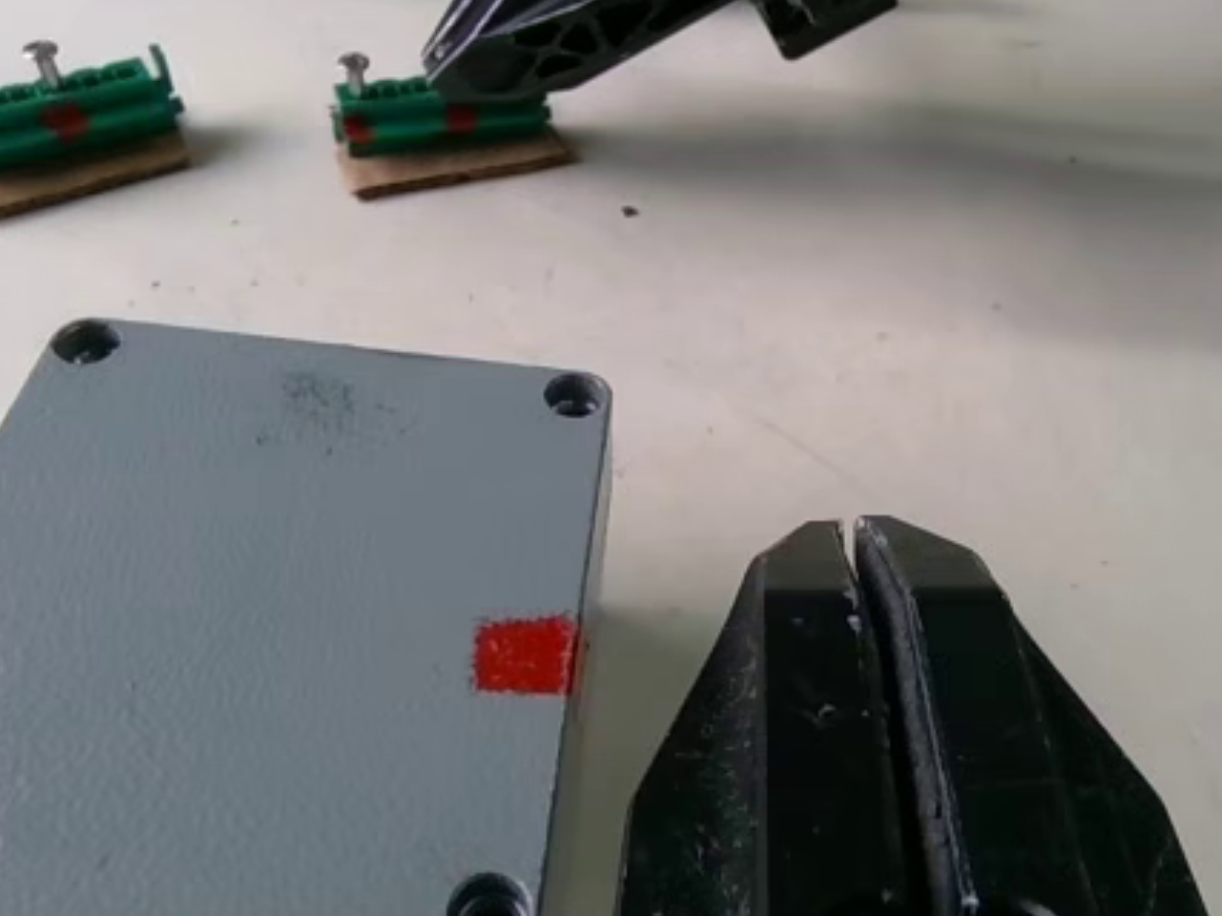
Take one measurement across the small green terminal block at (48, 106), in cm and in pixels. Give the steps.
Real span ~ 2.3 cm
Endpoints: (34, 44), (61, 161)
Apparent span = sqrt((61 - 34)**2 + (161 - 44)**2) = 120 px
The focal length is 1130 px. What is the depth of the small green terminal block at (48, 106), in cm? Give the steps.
Depth = focal length * real span / apparent span = 1130 * 2.3 / 120 = 21.7 cm
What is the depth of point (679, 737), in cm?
7.6
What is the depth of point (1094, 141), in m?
0.296
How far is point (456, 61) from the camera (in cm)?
23.3
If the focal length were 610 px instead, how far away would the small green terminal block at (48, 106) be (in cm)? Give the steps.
Depth = focal length * real span / apparent span = 610 * 2.3 / 120 = 11.7 cm
